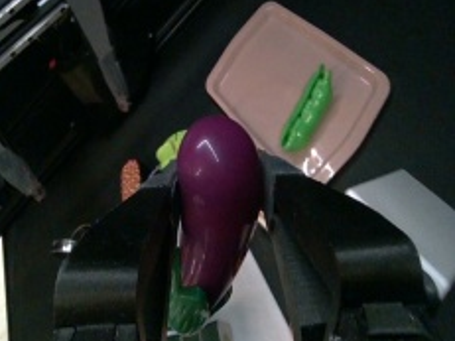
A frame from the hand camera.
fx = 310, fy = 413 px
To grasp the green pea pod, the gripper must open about 2.8 cm.
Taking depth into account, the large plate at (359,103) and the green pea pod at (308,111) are 5.9 cm apart.
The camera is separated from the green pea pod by 36.7 cm.
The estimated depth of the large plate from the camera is 36.1 cm.
